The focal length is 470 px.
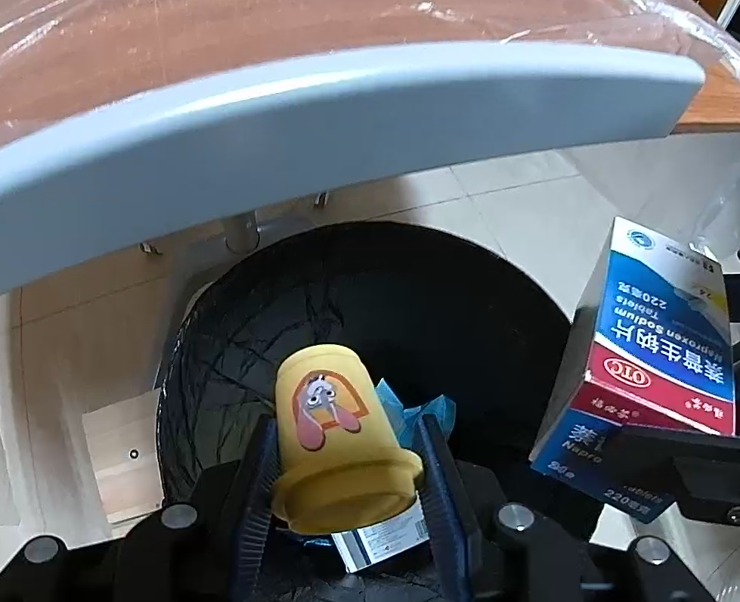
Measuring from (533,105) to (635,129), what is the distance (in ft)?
0.206

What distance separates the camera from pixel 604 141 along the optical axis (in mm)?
149

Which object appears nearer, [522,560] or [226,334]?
[522,560]

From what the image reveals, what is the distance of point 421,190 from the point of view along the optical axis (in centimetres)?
118.7

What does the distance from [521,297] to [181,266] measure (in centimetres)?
87.3

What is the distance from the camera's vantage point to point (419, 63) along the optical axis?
9.9cm

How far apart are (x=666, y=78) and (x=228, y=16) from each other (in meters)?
0.157

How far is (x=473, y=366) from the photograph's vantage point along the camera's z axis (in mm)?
333

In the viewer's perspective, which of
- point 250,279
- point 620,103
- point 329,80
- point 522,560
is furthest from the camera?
point 250,279

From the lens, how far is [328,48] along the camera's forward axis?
13.0 centimetres

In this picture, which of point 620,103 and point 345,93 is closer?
point 345,93

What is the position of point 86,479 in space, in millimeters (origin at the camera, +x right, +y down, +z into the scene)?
(-564, 353, 753)

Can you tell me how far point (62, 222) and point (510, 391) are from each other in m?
0.285

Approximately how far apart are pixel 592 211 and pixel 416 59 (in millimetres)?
1323

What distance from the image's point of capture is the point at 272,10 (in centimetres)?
14.1

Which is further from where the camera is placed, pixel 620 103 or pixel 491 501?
pixel 620 103

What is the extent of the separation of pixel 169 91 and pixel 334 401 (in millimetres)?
79

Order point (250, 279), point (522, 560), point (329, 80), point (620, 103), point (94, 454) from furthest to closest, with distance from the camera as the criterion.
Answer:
1. point (94, 454)
2. point (250, 279)
3. point (620, 103)
4. point (329, 80)
5. point (522, 560)

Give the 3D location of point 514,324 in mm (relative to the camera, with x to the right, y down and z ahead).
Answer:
(91, 14, 283)

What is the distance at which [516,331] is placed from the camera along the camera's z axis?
28.4 centimetres

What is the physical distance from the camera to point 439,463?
94mm

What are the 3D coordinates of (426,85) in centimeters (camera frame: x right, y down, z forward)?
(1.4, -5.1, 10.1)

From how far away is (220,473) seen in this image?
0.089 m
